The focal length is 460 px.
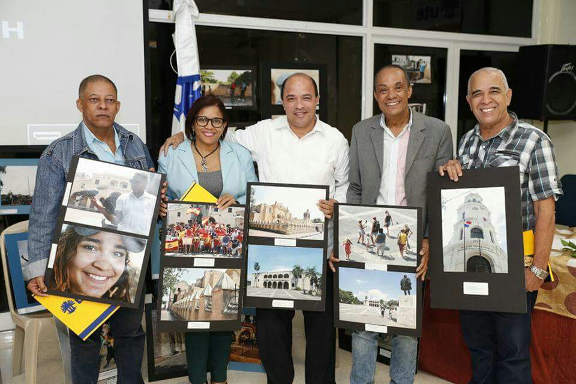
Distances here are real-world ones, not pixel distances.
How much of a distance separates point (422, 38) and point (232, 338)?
369cm

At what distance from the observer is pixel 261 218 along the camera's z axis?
2223mm

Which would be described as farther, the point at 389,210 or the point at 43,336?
the point at 43,336

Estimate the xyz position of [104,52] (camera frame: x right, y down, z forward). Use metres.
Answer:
(-1.42, -1.08, 3.54)

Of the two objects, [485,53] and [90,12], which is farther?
[485,53]

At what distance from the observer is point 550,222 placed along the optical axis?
80.1 inches

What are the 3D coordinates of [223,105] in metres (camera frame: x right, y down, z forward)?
(-0.34, -0.46, 2.42)

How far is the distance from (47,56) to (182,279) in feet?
7.46

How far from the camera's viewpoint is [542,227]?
2.04 metres

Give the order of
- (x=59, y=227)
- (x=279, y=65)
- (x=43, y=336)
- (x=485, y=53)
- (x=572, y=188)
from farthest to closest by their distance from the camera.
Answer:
1. (x=485, y=53)
2. (x=572, y=188)
3. (x=279, y=65)
4. (x=43, y=336)
5. (x=59, y=227)

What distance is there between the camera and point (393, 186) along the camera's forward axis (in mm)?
2314

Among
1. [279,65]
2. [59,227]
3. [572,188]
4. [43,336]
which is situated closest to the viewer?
[59,227]

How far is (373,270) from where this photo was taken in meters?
2.19

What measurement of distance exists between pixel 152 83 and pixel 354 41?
83.1 inches

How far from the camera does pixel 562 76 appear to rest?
15.3ft

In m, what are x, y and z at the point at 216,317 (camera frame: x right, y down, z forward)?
(-0.34, 0.61, 2.22)

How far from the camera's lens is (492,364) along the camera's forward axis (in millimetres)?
2275

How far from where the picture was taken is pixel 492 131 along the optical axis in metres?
2.15

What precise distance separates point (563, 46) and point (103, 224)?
15.3 ft

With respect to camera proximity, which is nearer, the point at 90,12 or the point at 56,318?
the point at 56,318

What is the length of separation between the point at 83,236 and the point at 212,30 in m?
2.71

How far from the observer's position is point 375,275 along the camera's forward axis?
219 cm

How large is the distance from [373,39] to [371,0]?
0.38 m
